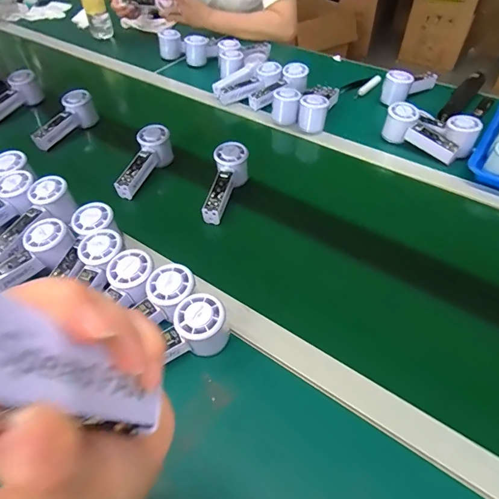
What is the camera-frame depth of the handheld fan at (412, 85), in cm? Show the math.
Opposite edges: (380, 96), (437, 77)
Actual size across the view ≈ 13.9 cm
Size in pixels = sqrt((437 - 380)^2 + (96 - 77)^2) = 60 px
Focal length ≈ 380 px
Depth = focal length * actual size / size in pixels = 380 * 13.9 / 60 = 88.0 cm
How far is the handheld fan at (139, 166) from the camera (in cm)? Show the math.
Opposite edges: (163, 125), (129, 200)
Actual size across the view ≈ 14.9 cm
Size in pixels = sqrt((163 - 129)^2 + (200 - 125)^2) = 82 px
Depth = focal length * actual size / size in pixels = 380 * 14.9 / 82 = 69.0 cm
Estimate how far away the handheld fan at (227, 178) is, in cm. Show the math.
Opposite edges: (235, 141), (218, 225)
Actual size across the view ≈ 14.4 cm
Size in pixels = sqrt((235 - 218)^2 + (225 - 141)^2) = 86 px
Depth = focal length * actual size / size in pixels = 380 * 14.4 / 86 = 63.6 cm
